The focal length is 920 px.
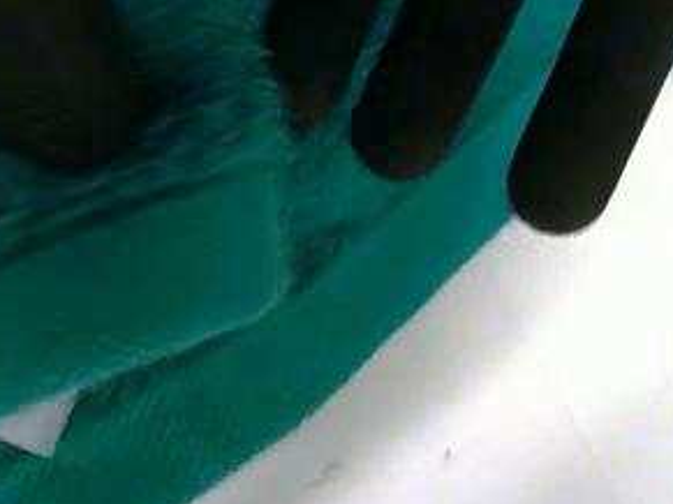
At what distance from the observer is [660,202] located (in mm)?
222

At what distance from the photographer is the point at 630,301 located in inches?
8.40

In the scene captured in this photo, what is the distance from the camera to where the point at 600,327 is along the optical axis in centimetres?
20.9

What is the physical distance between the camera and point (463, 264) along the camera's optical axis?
19.4 cm

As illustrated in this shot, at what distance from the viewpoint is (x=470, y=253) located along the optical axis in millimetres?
195

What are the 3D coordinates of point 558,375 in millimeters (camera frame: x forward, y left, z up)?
(202, -48, -27)

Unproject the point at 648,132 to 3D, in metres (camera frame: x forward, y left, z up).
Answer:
(0.224, -0.075, 0.029)

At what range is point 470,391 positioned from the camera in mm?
192

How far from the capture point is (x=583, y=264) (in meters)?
0.21

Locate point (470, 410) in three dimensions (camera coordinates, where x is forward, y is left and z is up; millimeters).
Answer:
(191, -27, -32)

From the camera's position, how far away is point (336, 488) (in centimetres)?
17.5

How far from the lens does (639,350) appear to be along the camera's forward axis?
8.35 inches

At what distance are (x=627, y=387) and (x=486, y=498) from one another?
44 mm
